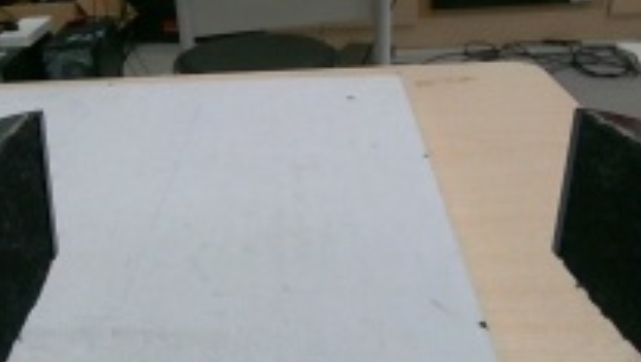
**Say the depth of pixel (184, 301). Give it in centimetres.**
That's 24.3 cm.

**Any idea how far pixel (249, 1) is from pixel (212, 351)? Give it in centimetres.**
Around 186.0 cm.

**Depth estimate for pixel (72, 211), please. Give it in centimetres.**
30.0 cm or so.

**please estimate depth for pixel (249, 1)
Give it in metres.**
It's 1.974 m away.

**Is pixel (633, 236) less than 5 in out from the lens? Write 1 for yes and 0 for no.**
1

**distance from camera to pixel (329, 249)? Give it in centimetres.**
27.3 cm from the camera.

